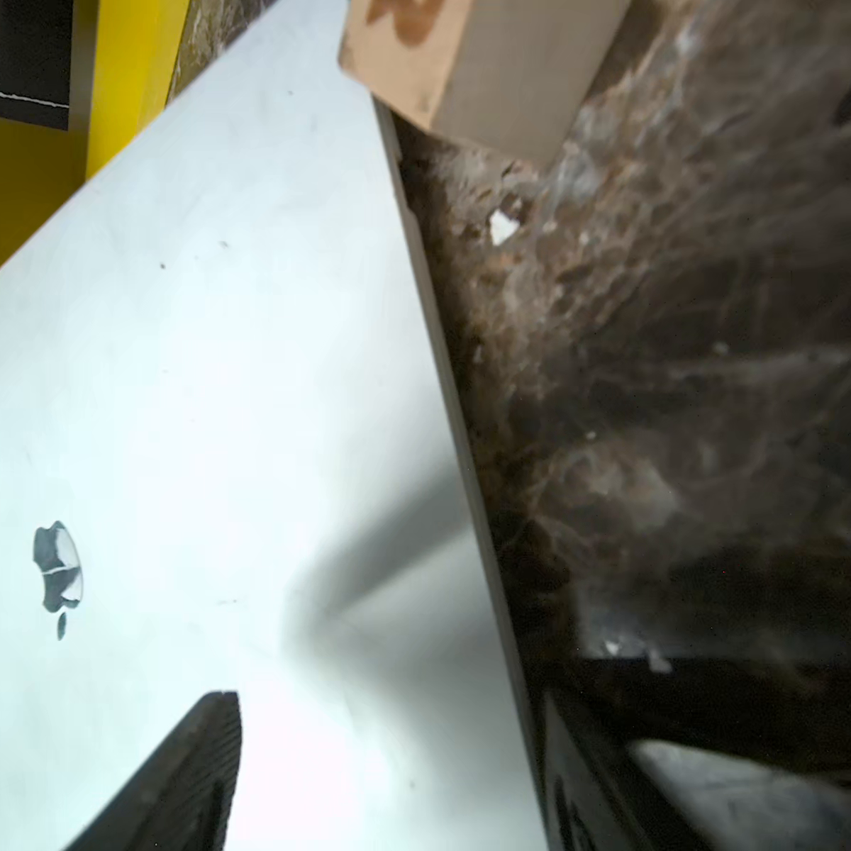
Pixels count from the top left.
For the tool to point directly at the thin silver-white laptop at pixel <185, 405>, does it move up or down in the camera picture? Up.
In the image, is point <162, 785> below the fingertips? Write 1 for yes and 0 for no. 1.
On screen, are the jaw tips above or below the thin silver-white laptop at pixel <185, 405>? Below.
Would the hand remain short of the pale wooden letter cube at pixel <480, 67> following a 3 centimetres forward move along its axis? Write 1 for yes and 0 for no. 0
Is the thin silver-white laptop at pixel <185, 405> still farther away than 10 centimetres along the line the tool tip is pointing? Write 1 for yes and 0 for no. 0
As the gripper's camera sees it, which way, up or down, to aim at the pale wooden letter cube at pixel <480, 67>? Up.
